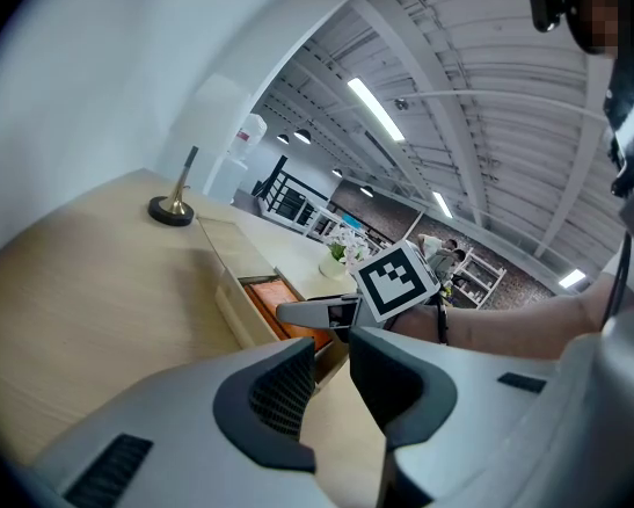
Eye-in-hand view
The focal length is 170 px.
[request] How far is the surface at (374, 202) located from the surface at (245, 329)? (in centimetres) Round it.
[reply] 520 cm
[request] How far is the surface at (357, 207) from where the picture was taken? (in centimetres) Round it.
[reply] 504 cm
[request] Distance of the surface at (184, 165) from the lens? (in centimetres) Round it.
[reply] 36 cm
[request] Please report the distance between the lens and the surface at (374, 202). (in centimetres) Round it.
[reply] 483 cm
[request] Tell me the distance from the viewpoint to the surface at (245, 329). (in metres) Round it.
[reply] 0.24 m
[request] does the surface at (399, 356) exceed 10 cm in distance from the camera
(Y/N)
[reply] N
